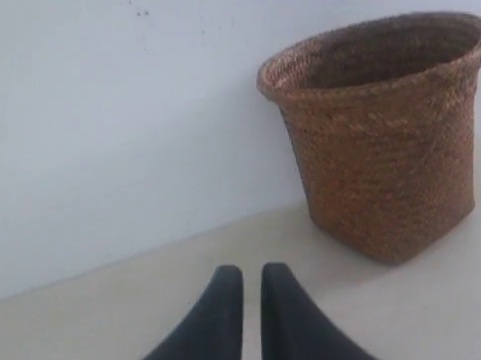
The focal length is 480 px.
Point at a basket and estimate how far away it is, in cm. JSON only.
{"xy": [381, 136], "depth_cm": 48.5}
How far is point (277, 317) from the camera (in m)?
0.08
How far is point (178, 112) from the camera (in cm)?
65.0
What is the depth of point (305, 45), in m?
0.65
